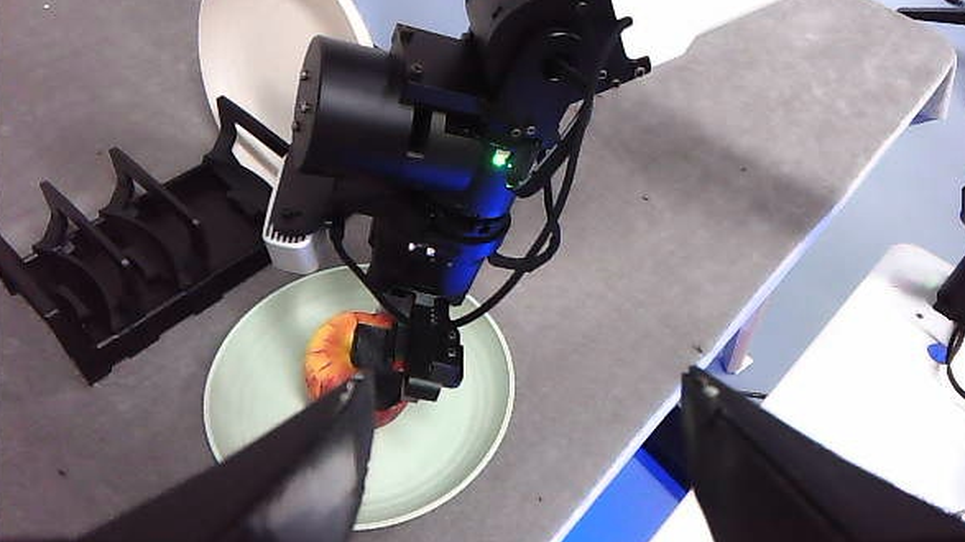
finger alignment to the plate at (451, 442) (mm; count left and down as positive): +52, +228
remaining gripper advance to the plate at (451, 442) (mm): 306
